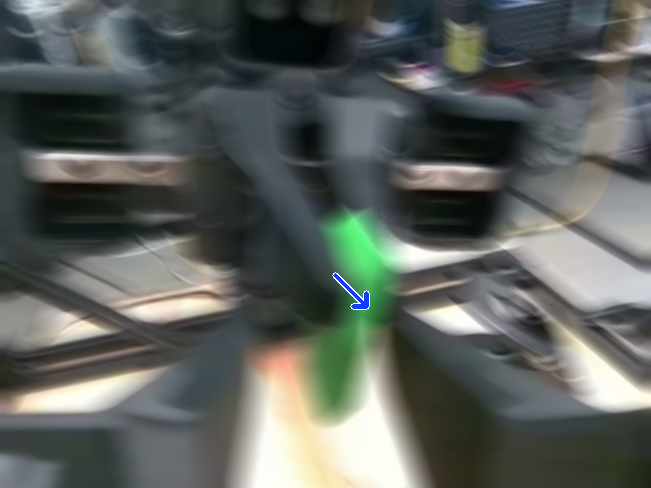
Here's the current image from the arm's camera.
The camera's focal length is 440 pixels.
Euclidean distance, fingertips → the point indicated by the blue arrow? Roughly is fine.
Around 1 centimeter to the point indicated by the blue arrow.
